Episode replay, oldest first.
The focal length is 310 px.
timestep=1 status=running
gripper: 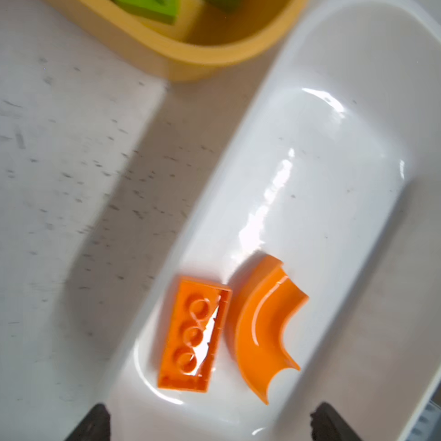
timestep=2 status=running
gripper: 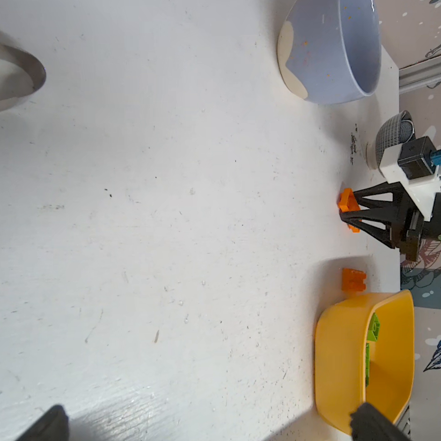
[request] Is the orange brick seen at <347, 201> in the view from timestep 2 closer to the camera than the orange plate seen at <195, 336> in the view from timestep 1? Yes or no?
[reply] no
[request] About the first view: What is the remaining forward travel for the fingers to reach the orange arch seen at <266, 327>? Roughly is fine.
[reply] 92mm
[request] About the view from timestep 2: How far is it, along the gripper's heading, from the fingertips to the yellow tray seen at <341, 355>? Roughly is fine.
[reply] 200mm
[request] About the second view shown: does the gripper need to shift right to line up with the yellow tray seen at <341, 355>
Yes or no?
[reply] yes
